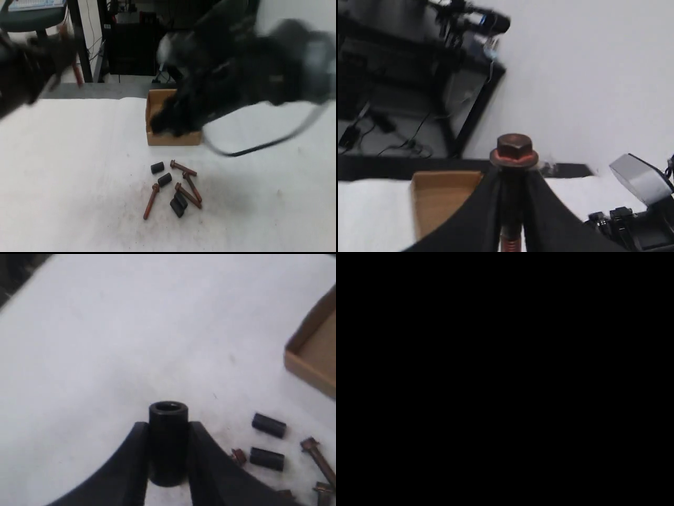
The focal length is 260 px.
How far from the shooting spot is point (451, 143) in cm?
174.9

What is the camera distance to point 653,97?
721 mm

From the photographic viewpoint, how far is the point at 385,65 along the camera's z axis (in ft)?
7.027

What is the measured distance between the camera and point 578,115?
94.2cm

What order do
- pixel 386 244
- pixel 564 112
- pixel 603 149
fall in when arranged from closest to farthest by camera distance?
1. pixel 386 244
2. pixel 603 149
3. pixel 564 112

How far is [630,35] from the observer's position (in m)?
0.783

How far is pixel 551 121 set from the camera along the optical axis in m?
1.062

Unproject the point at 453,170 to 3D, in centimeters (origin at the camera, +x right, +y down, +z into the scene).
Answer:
(-13.5, 14.3, 66.8)

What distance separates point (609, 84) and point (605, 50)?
0.114m

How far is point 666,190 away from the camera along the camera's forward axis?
24.0 cm

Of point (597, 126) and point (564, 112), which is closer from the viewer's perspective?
point (597, 126)

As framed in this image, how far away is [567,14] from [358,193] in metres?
0.900

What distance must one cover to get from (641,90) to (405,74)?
1918 millimetres

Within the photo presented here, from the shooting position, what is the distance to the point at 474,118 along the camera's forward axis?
1590mm

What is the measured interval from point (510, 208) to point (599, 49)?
0.862 metres

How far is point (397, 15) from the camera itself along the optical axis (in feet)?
5.192

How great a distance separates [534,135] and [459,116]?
690 mm

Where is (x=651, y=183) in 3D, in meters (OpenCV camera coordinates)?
(0.133, 0.063, 0.240)

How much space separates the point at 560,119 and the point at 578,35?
32.0 centimetres

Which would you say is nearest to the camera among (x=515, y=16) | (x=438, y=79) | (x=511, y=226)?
(x=511, y=226)

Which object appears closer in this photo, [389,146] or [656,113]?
[656,113]

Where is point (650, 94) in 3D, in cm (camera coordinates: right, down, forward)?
(40.0, -5.6, 72.6)
